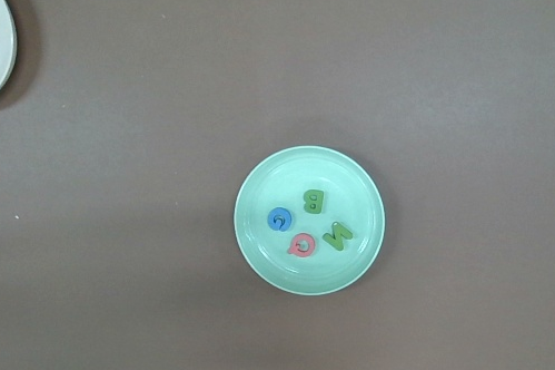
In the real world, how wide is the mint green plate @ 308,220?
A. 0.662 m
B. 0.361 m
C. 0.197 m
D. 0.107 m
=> C
